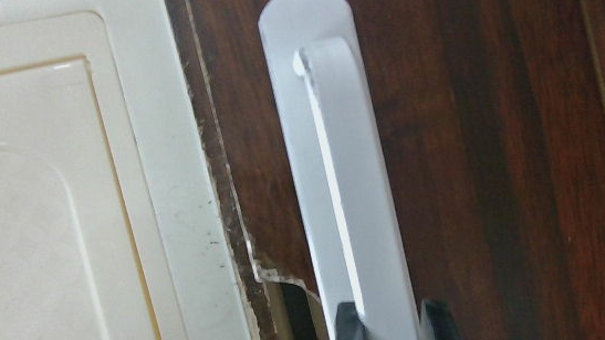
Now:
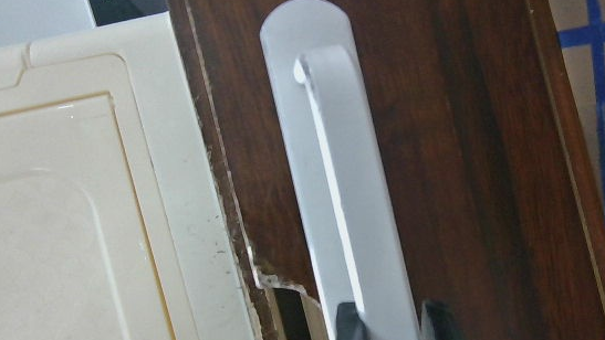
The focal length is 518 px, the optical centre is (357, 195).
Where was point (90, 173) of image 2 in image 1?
[63, 150]
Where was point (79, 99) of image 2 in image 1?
[50, 64]
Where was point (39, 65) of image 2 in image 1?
[4, 23]
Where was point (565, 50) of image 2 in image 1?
out of view
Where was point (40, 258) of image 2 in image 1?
[6, 247]
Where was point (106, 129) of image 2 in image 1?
[82, 99]
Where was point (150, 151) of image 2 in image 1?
[133, 125]
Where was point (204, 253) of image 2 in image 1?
[194, 243]
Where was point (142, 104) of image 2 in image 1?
[123, 70]
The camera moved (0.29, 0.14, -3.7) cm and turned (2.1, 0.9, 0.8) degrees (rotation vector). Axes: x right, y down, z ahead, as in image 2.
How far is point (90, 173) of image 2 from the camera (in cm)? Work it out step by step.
Same point in image 1: (63, 150)
Lens distortion: small
Corrected for the turn = (63, 150) rotated by (-2.1, -0.9, -0.8) degrees = (52, 173)
Disparity in x = 52 − 90 = -38 px
Pixels from centre = 52 − 357 = -305 px
Depth = (focal length × move right − pixels from centre × move ahead) ÷ disparity = (518 × 0.29 − (-305) × (-3.7)) ÷ (-38) = (150.22 − 1128.5) ÷ (-38) = -978.28 ÷ (-38) = 25.7 cm
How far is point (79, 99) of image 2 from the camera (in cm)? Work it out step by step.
Same point in image 1: (50, 64)
Lens distortion: small
Corrected for the turn = (50, 64) rotated by (-2.1, -0.9, -0.8) degrees = (40, 87)
Disparity in x = 40 − 79 = -39 px
Pixels from centre = 40 − 357 = -317 px
Depth = (focal length × move right − pixels from centre × move ahead) ÷ disparity = (518 × 0.29 − (-317) × (-3.7)) ÷ (-39) = (150.22 − 1172.9) ÷ (-39) = -1022.68 ÷ (-39) = 26.2 cm
